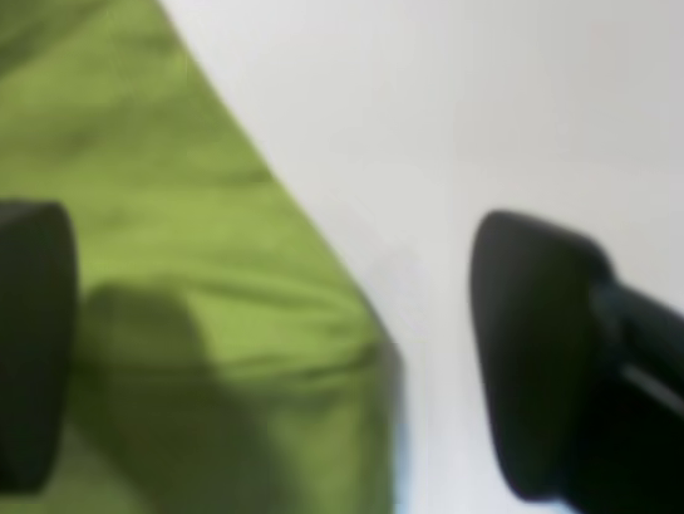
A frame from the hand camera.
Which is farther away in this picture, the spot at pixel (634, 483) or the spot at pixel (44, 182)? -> spot at pixel (44, 182)
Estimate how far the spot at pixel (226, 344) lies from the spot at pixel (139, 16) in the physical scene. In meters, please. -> 0.067
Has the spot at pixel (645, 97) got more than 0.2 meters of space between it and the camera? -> No.
